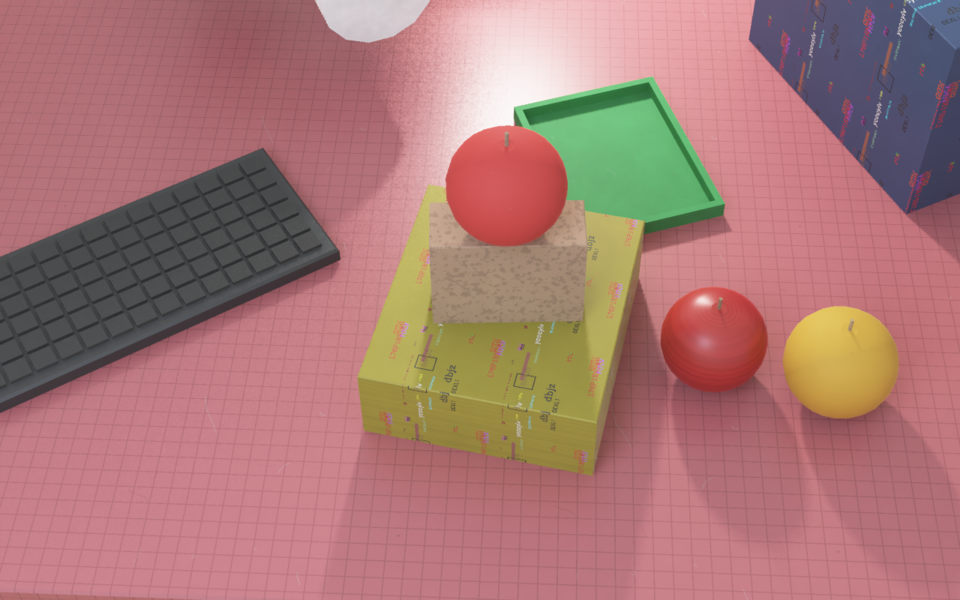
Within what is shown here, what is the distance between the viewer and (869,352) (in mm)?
988

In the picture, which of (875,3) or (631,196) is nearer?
(875,3)

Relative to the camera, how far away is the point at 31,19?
4.328ft

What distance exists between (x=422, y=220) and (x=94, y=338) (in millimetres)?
248

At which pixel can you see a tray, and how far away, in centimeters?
(626,154), 119.9 centimeters

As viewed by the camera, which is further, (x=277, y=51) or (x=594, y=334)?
(x=277, y=51)

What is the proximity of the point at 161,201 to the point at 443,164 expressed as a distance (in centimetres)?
22.3

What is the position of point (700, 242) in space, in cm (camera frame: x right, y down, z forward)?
(16.8, -4.4, 114.2)

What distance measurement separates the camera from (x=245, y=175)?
3.850 feet

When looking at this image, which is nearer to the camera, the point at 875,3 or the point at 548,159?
the point at 548,159

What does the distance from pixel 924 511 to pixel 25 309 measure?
0.643 m

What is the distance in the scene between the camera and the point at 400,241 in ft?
3.758

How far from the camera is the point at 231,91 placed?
4.122 feet

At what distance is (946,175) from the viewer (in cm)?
114.2

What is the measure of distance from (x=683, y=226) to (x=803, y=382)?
0.197 m

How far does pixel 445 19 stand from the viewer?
1.312 m

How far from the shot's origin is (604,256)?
105.0cm

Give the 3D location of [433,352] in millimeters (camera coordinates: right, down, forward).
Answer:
(-31, 35, 998)
